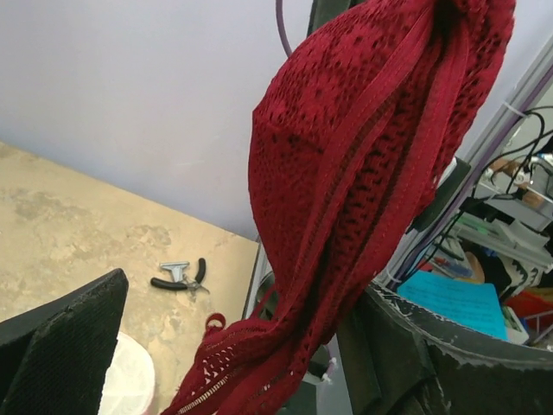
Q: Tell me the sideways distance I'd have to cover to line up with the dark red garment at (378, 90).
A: Right by 4.0 centimeters.
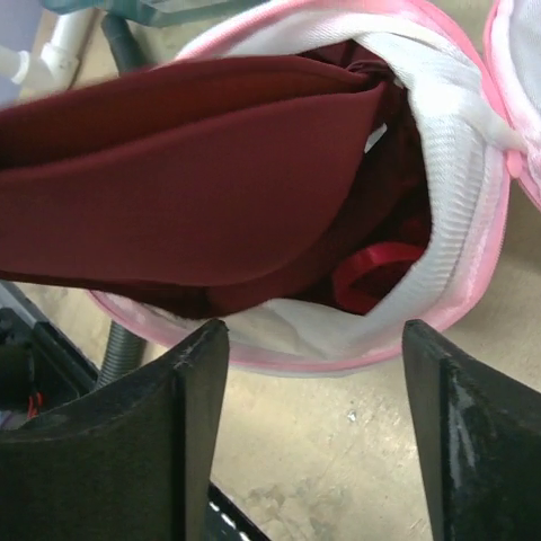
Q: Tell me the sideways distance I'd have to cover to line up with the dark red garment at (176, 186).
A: Left by 3.4 centimeters.
